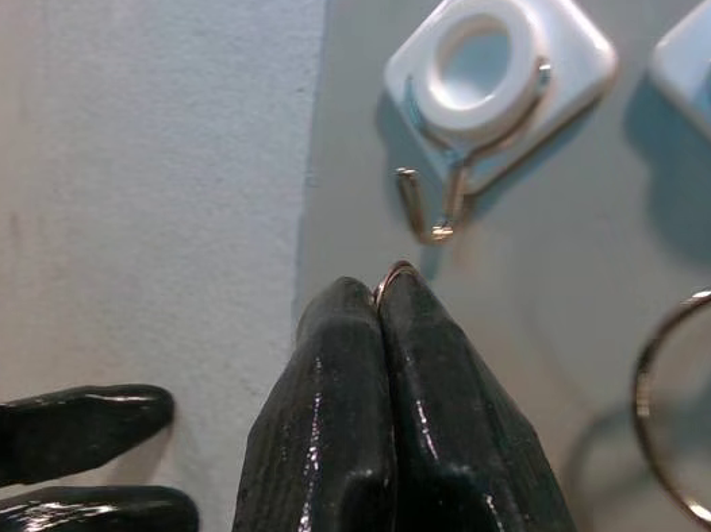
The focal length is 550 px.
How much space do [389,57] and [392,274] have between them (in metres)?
0.073

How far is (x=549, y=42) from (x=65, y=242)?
0.257 meters

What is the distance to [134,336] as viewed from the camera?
235 millimetres

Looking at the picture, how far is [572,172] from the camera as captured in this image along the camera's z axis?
0.119m

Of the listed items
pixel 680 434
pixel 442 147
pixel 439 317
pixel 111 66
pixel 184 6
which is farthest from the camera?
pixel 111 66

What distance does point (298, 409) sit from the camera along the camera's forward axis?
0.063 meters

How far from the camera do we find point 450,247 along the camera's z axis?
0.445 ft

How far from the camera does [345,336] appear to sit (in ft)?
0.234

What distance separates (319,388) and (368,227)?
0.089 metres

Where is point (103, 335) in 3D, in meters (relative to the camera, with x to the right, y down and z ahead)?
(-0.119, 0.033, 0.253)

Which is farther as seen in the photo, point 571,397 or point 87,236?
point 87,236

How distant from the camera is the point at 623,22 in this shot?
0.112 metres

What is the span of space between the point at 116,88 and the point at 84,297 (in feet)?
0.339

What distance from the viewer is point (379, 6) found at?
0.150 metres

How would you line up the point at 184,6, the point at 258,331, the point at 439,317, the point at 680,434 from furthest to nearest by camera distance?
the point at 184,6
the point at 258,331
the point at 680,434
the point at 439,317

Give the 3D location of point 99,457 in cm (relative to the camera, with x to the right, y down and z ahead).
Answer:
(-9.6, 7.2, 19.9)

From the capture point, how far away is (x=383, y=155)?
14.6 centimetres

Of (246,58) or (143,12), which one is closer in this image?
(246,58)

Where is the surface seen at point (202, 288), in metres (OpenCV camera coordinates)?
(-0.058, 0.009, 0.204)

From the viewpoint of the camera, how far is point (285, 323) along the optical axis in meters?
0.174

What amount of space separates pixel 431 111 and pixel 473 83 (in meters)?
0.011

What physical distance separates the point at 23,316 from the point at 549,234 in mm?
313
